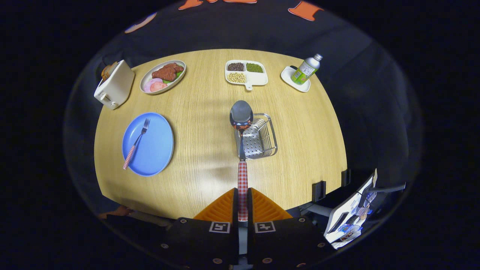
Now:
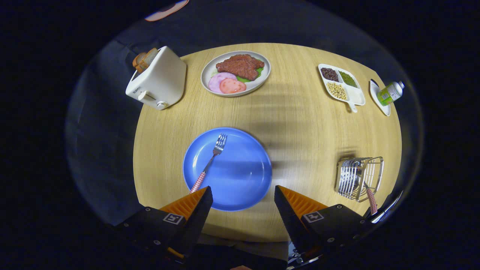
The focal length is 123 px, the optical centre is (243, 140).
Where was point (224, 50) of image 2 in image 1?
[162, 60]
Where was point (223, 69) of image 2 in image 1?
[155, 76]
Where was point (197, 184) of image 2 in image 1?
[129, 155]
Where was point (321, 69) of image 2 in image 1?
[229, 64]
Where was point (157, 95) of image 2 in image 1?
[112, 97]
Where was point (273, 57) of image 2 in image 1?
[194, 61]
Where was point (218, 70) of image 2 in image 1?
[152, 77]
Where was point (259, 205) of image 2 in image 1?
[173, 172]
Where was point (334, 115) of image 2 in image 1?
[231, 95]
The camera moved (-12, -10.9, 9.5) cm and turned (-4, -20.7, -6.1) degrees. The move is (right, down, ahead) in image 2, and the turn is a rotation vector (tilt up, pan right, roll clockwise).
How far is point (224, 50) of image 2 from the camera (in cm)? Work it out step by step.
Match in image 1: (162, 60)
Lens distortion: too large to triangulate
Estimated depth: about 36.4 cm
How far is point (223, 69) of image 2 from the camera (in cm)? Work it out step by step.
Match in image 1: (155, 76)
Lens distortion: too large to triangulate
Estimated depth: about 30.5 cm
